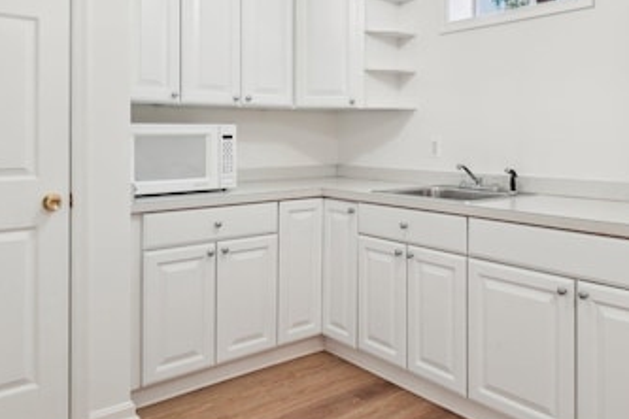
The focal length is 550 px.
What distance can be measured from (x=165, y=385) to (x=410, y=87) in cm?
207

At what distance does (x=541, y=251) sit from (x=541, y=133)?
0.87 meters

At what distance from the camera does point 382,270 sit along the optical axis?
2.68 meters

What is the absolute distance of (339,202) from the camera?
291cm

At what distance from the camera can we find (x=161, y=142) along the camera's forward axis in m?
2.69

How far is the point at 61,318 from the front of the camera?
226 cm

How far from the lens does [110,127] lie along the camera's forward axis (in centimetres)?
227

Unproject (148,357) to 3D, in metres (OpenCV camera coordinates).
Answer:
(-0.71, 0.63, 2.54)

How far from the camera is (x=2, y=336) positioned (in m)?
2.15

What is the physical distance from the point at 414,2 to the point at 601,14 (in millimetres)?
1169

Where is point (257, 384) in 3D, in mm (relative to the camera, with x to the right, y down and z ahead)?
(-262, 827, 2797)

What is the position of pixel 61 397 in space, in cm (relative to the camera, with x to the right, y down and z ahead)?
(-97, 71, 230)

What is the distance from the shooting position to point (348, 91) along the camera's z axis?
3133 millimetres

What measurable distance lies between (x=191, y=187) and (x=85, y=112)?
699 mm

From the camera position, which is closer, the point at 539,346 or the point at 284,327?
the point at 539,346

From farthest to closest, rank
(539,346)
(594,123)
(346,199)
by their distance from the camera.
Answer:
(346,199) → (594,123) → (539,346)

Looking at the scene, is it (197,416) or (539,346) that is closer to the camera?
(539,346)

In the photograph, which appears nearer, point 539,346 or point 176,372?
point 539,346

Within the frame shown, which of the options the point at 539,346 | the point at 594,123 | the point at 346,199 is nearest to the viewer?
the point at 539,346

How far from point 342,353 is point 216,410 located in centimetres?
78

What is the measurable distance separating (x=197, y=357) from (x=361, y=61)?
1.78 meters

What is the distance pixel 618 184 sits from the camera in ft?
7.57

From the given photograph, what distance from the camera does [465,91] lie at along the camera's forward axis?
294 centimetres
